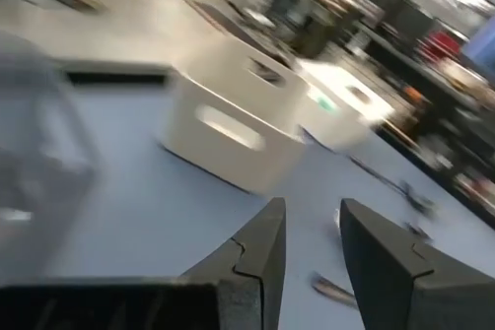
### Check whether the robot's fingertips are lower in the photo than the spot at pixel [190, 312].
No.

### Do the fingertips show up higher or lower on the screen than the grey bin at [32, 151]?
In the picture, the fingertips appear lower than the grey bin at [32, 151].

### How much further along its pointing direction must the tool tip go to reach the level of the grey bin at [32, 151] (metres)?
Looks like 0.127 metres.

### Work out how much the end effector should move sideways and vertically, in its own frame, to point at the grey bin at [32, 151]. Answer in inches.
It's 7.9 inches to the left and 0.9 inches down in the gripper's frame.

